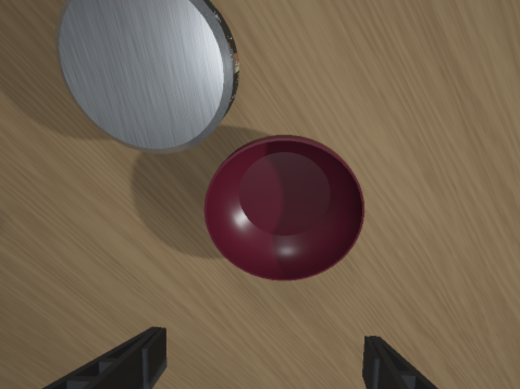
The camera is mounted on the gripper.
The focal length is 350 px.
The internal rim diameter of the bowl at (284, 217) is 9.3 centimeters.
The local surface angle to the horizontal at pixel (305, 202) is 0 deg.
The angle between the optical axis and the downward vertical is 24 deg.
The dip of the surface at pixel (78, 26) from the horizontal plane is 0 deg.
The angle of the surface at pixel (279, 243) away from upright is 50 deg.
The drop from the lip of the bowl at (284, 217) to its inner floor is 3.0 centimeters.
